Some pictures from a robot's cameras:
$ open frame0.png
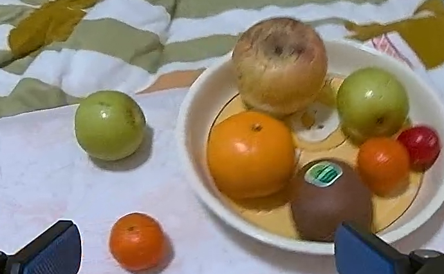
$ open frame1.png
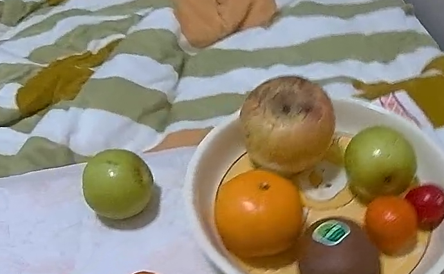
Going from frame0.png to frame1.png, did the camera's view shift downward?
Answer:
no
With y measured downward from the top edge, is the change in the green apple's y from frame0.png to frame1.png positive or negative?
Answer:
positive
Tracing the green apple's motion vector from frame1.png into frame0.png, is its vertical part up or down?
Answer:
up
